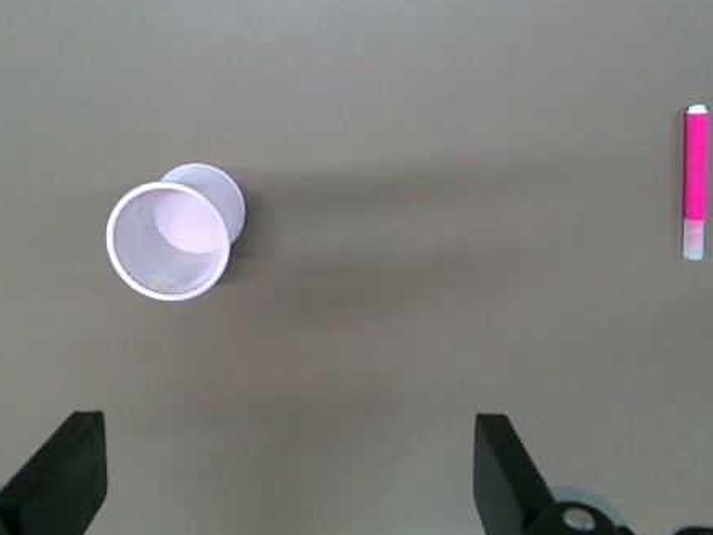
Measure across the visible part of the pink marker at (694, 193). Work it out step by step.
True span ≈ 13.4 cm
Opposite edges: (693, 259), (697, 106)
Apparent span = sqrt((697 - 693)^2 + (259 - 106)^2) = 153 px
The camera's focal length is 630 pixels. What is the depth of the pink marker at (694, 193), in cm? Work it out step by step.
Distance = focal length * true span / apparent span = 630 * 13.4 / 153 = 55.2 cm
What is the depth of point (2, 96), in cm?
53.7
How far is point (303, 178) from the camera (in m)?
0.542
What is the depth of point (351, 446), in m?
0.601
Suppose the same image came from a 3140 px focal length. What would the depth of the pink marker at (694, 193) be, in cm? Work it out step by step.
Distance = focal length * true span / apparent span = 3140 * 13.4 / 153 = 275.0 cm
